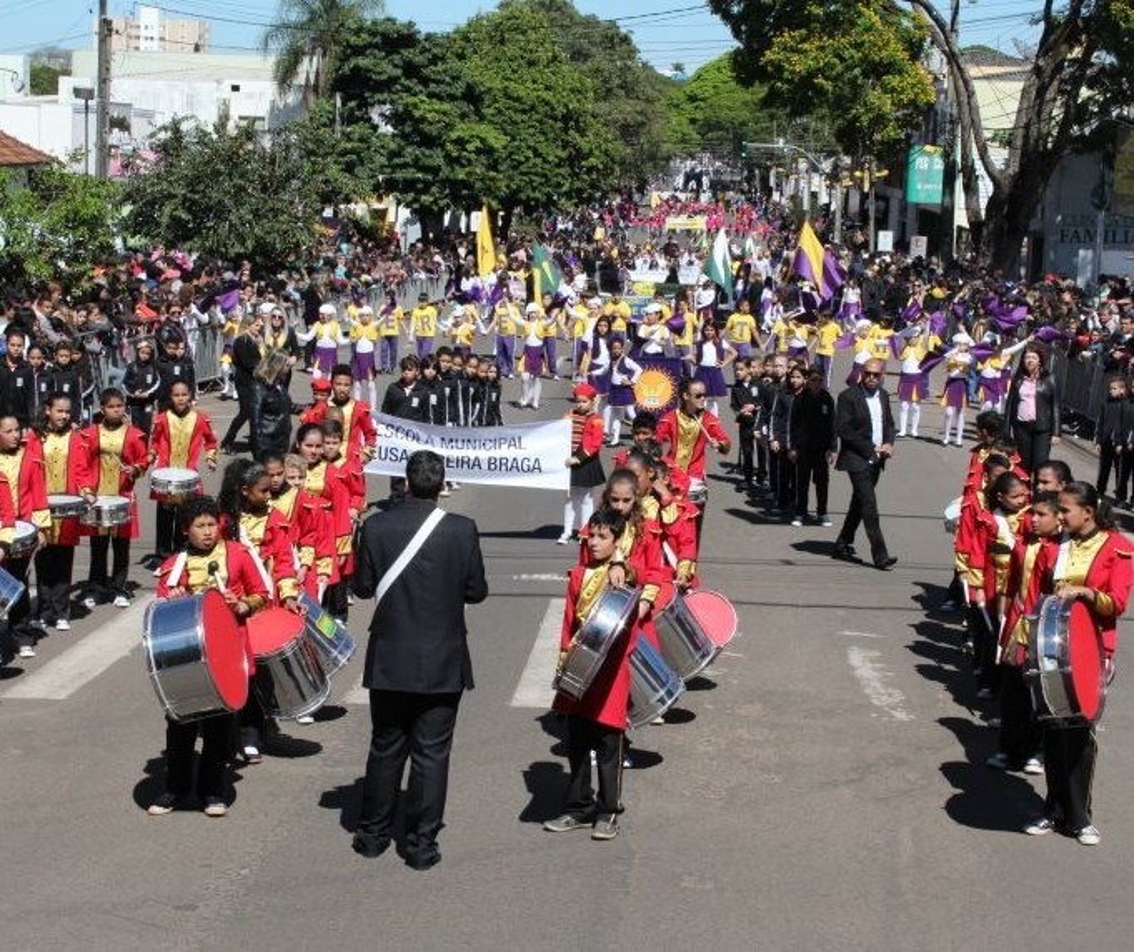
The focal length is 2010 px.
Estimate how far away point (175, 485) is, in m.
14.742
